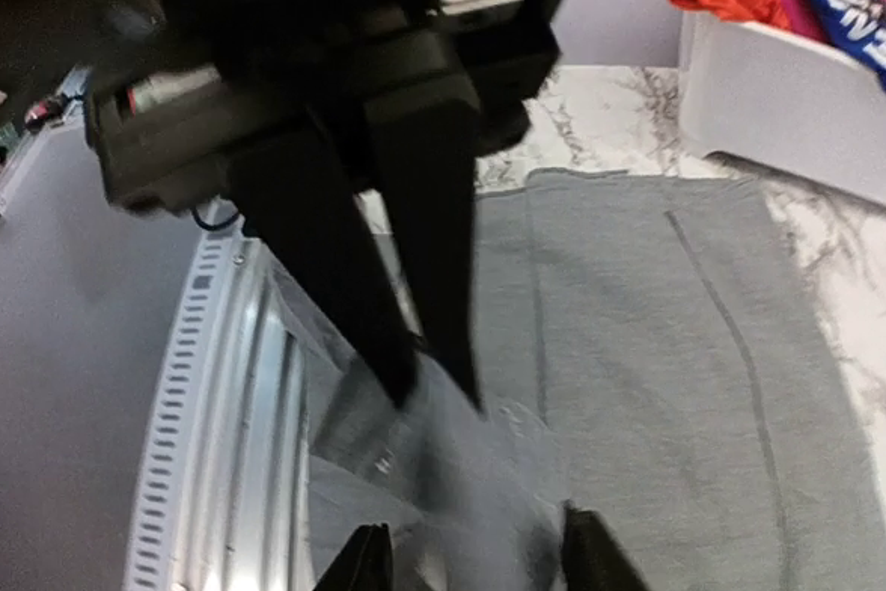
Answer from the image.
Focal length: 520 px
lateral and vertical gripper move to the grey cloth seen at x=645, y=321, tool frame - Right: 13.9 cm, down: 10.1 cm.
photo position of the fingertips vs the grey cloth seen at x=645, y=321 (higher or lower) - Lower.
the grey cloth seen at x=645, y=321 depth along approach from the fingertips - 26.2 cm.
